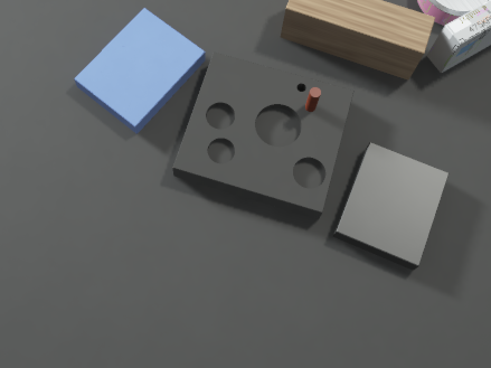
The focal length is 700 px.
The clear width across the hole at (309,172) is 1.4 inches.
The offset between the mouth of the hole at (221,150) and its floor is 0.3 inches.
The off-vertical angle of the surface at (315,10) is 89°.
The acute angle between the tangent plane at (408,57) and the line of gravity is 0°.
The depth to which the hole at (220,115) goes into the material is 0.4 inches.
